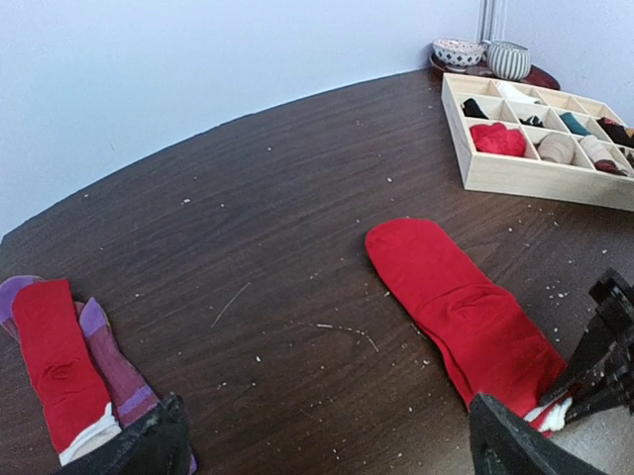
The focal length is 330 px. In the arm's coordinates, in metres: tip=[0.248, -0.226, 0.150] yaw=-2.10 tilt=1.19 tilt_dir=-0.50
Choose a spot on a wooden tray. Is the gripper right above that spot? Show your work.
Wooden tray: pixel (535, 179)
Going straight down, the gripper lands at: (344, 462)
Error right in the image ≈ 0.233 m
Error up in the image ≈ 0.260 m
Image right, in the arm's axes = (cos(yaw), sin(yaw)) = (cos(-2.10), sin(-2.10)) = (-0.505, -0.863)
Image up, in the arm's axes = (-sin(yaw), cos(yaw)) = (0.863, -0.505)
Move = error right * image right + error up * image up = 0.233 * (-0.505, -0.863) + 0.260 * (0.863, -0.505) = (0.107, -0.332) m
Target = tip + move = (0.248, -0.226) + (0.107, -0.332) = (0.355, -0.558) m
Distance to move = sqrt(0.107^2 + (-0.332)^2) = 0.349 m
Lined up (within 0.02 m)? 0.349 >= 0.02, so no
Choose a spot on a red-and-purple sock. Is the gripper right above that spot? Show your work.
Red-and-purple sock: pixel (117, 368)
Going straight down, the gripper lands at: (344, 462)
Error right in the image ≈ -0.193 m
Error up in the image ≈ 0.057 m
Image right, in the arm's axes = (cos(yaw), sin(yaw)) = (cos(-2.10), sin(-2.10)) = (-0.505, -0.863)
Image up, in the arm's axes = (-sin(yaw), cos(yaw)) = (0.863, -0.505)
Move = error right * image right + error up * image up = -0.193 * (-0.505, -0.863) + 0.057 * (0.863, -0.505) = (0.147, 0.138) m
Target = tip + move = (0.248, -0.226) + (0.147, 0.138) = (0.395, -0.088) m
Distance to move = sqrt(0.147^2 + 0.138^2) = 0.202 m
Lined up (within 0.02 m)? 0.202 >= 0.02, so no
